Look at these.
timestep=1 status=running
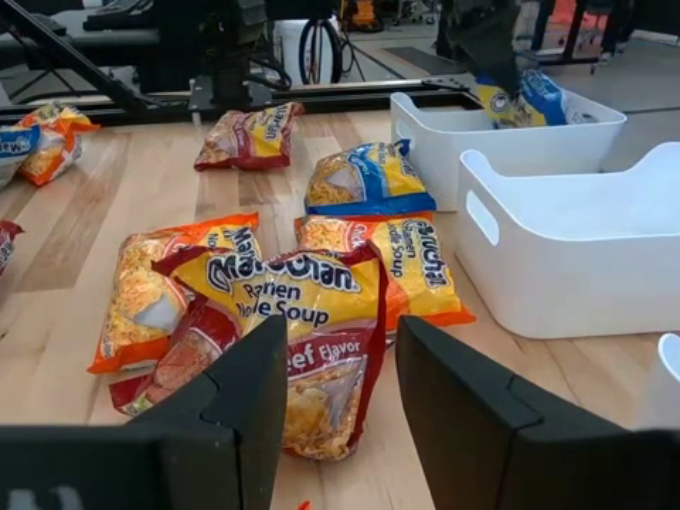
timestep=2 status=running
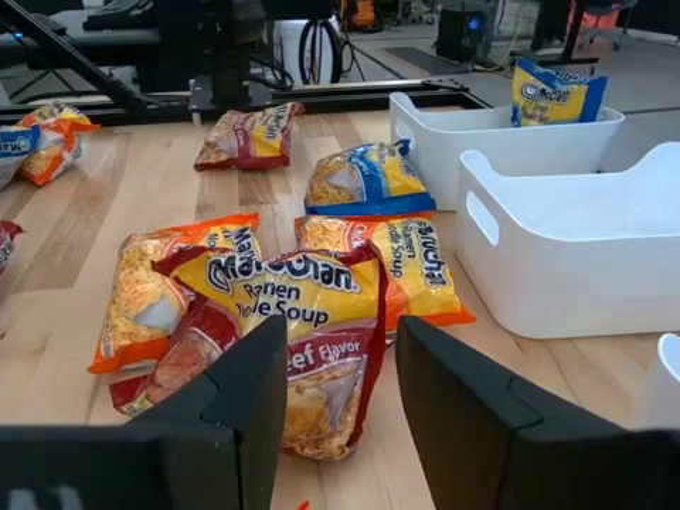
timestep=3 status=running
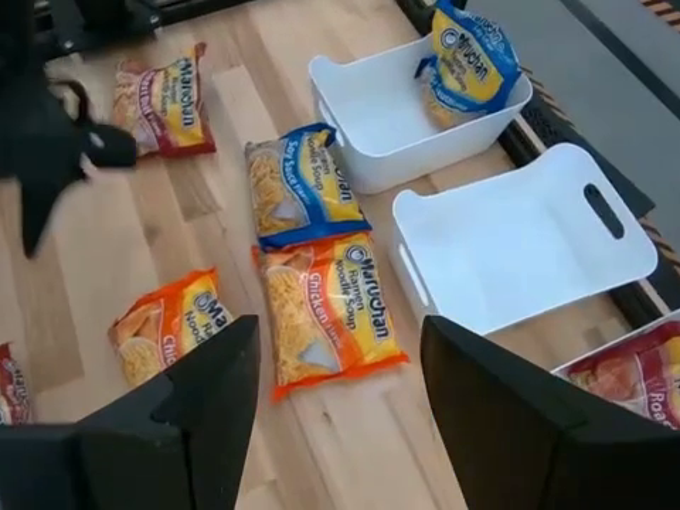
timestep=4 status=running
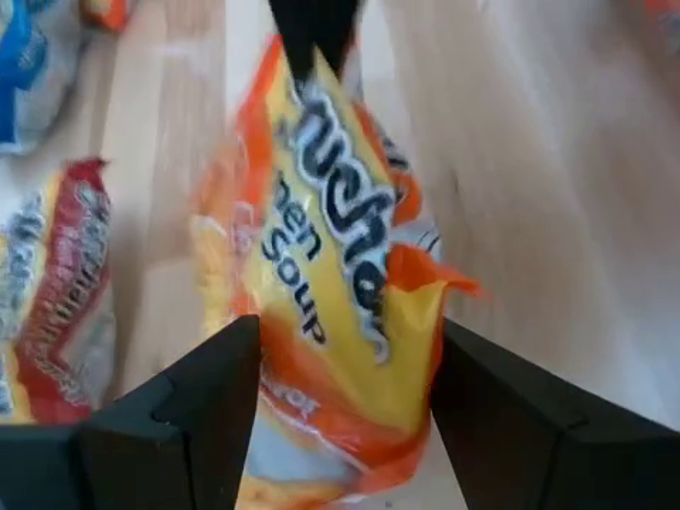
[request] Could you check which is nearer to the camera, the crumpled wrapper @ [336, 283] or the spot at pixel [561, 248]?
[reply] The crumpled wrapper @ [336, 283] is nearer the lens.
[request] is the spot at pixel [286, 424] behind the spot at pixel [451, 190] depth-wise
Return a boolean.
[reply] False
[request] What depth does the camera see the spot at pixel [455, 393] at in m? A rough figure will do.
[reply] The depth is 0.09 m.
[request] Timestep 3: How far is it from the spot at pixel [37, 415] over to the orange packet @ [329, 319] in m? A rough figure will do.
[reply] Straight line: 0.27 m.
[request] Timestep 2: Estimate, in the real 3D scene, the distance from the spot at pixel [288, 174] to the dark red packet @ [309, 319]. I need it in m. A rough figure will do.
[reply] Looks like 0.32 m.
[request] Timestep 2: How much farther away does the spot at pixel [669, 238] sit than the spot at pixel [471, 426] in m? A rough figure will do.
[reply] Around 0.20 m deeper.
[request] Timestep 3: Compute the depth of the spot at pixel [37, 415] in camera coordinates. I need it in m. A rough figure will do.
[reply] About 0.38 m from the camera.
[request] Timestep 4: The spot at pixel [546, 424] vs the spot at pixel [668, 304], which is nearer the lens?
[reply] The spot at pixel [546, 424] is in front.
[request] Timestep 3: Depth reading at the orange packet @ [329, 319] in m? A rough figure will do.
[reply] That's 0.40 m.
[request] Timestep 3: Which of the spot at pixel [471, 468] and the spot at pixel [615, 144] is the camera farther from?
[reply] The spot at pixel [615, 144] is farther.
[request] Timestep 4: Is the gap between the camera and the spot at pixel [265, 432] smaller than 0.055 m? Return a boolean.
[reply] False
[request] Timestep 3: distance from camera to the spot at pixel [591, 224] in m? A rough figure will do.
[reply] The camera is 0.46 m from the spot at pixel [591, 224].
